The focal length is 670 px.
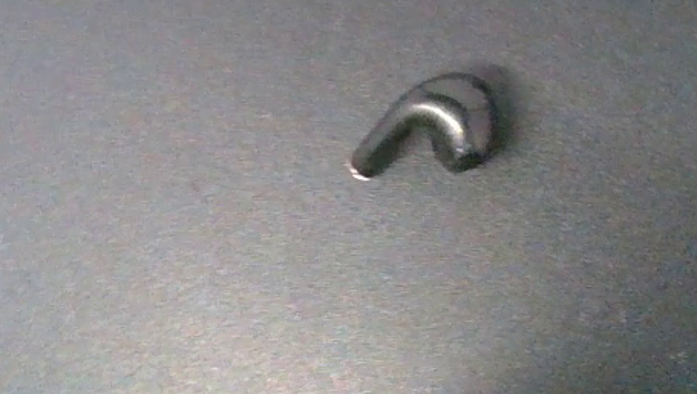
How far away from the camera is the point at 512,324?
0.122 m

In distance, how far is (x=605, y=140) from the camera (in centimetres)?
11.9

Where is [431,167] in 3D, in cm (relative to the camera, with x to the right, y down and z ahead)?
(1.7, -0.6, 13.2)

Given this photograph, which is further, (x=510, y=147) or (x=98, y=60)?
(x=98, y=60)

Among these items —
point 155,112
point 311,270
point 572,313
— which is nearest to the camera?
point 572,313

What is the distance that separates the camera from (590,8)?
123mm

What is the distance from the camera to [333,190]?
14.0 cm

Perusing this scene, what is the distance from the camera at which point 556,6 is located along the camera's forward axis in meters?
0.126

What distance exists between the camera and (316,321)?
138 mm

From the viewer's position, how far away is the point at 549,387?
0.118m

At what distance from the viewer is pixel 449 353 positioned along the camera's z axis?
12.6 centimetres

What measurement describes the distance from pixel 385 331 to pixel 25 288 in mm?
97

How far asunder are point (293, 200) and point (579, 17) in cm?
6.8

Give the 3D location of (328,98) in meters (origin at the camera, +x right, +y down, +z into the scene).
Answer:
(-0.004, -0.021, 0.143)

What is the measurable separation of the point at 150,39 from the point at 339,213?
0.221 ft

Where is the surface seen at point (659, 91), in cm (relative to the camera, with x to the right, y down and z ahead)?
(5.6, -1.9, 11.6)

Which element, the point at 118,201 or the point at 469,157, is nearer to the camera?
the point at 469,157

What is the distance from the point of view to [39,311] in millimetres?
168

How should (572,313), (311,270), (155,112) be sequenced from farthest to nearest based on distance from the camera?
(155,112) → (311,270) → (572,313)

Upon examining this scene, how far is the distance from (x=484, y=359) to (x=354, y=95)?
0.060m

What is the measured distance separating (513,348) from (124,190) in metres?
0.098

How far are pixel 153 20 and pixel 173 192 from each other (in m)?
0.043
